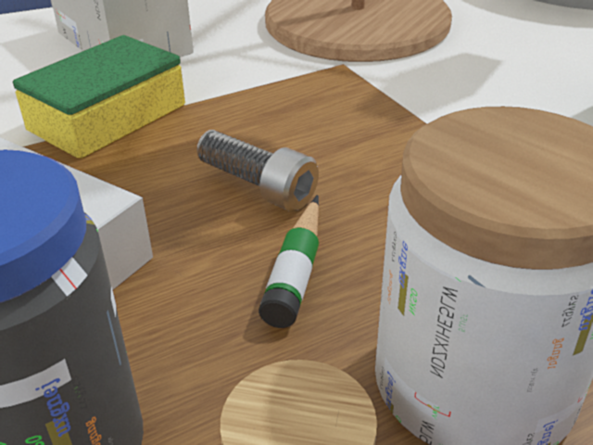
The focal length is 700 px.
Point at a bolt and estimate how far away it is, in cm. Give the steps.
Position in the image: (263, 169)
Edges: (199, 140), (314, 190)
Apparent size = √((314 - 199)² + (190 - 140)²) = 125 px
Physical size ≈ 7.3 cm
Depth = focal length · physical size / apparent size = 700 · 7.3 / 125 = 40.9 cm
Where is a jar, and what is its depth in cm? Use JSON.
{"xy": [489, 279], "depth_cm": 20.3}
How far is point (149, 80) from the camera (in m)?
0.442
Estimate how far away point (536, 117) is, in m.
0.241
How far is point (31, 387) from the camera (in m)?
0.197
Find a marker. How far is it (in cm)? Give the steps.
Position in the image: (291, 271)
Edges: (278, 255), (311, 266)
Apparent size = √((311 - 278)² + (266 - 255)²) = 35 px
Physical size ≈ 1.6 cm
Depth = focal length · physical size / apparent size = 700 · 1.6 / 35 = 32.0 cm
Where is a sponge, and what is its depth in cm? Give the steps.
Position in the image: (100, 95)
Edges: (25, 127), (179, 64)
Apparent size = √((179 - 25)² + (127 - 64)²) = 166 px
Physical size ≈ 10.4 cm
Depth = focal length · physical size / apparent size = 700 · 10.4 / 166 = 43.9 cm
